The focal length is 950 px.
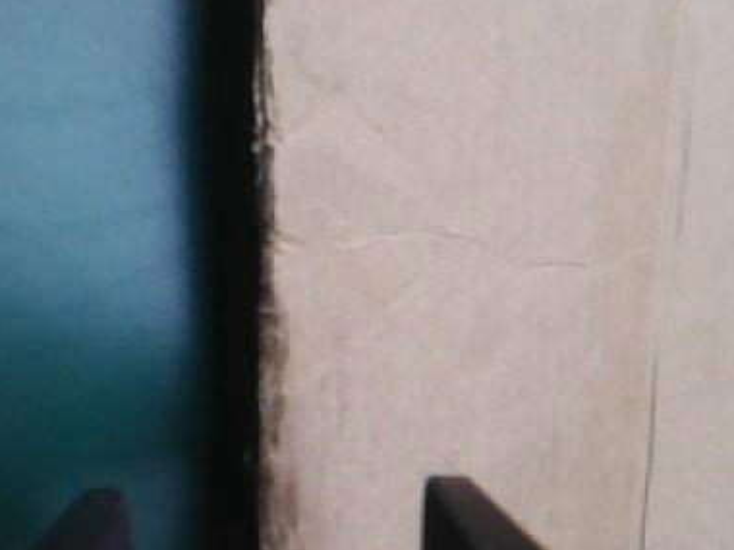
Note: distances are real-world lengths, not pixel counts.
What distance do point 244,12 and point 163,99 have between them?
0.68 inches

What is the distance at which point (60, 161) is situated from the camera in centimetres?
12.1

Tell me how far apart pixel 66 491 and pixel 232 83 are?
0.062 metres

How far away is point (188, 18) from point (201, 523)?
75 millimetres

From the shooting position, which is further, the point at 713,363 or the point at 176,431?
the point at 713,363

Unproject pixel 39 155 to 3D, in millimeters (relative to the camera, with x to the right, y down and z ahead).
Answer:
(-42, -15, 119)

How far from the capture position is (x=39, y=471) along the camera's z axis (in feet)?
0.416

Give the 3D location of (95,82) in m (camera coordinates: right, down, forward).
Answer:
(-0.035, -0.025, 0.122)

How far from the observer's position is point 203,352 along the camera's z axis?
0.456ft

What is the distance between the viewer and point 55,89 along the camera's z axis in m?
0.119

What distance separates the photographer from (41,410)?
12.5 centimetres

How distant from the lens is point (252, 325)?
142 millimetres

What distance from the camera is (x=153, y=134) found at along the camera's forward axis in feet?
0.420

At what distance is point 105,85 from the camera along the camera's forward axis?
0.403 feet

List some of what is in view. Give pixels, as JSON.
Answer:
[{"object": "box", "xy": [487, 234]}]

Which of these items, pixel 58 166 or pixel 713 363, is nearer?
pixel 58 166

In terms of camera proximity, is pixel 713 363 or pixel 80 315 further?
pixel 713 363

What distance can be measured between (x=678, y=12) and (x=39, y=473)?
0.143 m
